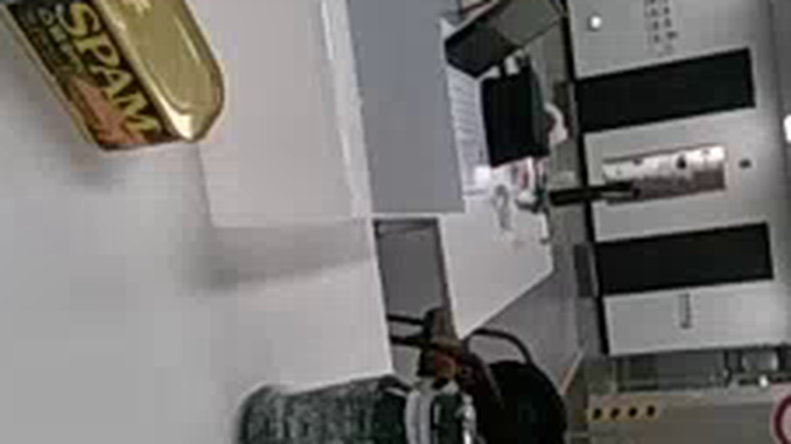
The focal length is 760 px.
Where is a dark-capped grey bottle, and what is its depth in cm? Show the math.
Position in the image: (355, 431)
Edges: (239, 437), (473, 428)
Size in the image = sqrt((473 - 239)^2 + (437 - 428)^2) = 234 px
True size: about 13.8 cm
Depth = focal length * true size / size in the image = 760 * 13.8 / 234 = 44.8 cm
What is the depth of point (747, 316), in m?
7.652
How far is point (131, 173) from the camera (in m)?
0.380
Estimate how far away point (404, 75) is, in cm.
67.5
